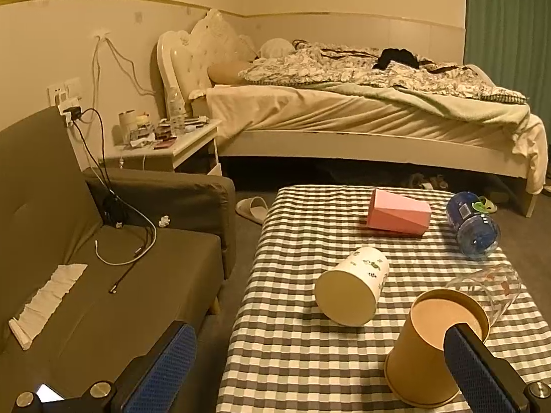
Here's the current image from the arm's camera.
Say whether the pink box at (398,218) appears up or down from the brown paper cup at (423,359) in the image.

up

If the pink box at (398,218) stays put, does the white printed paper cup at (353,290) need a nudge closer to the camera or farther from the camera to meet it?

farther

Tell me whether the brown paper cup at (423,359) has to head closer to the camera or farther from the camera to reach the pink box at (398,218).

farther

In the image, is the white printed paper cup at (353,290) up or down from the brown paper cup at (423,359)?

up

Is the pink box at (398,218) over 2.6 cm wide?

Yes.

I'm curious, is the white printed paper cup at (353,290) narrower than 9 cm?

Yes.

